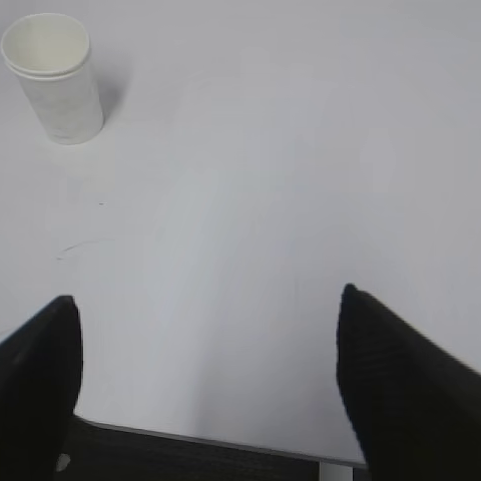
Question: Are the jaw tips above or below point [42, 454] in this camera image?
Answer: Above

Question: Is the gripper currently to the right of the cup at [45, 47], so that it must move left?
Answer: Yes

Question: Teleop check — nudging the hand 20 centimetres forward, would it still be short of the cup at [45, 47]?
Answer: Yes

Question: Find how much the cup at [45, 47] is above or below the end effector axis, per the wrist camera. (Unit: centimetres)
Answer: Up by 3.5 centimetres

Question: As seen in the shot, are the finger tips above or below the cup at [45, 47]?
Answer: Below

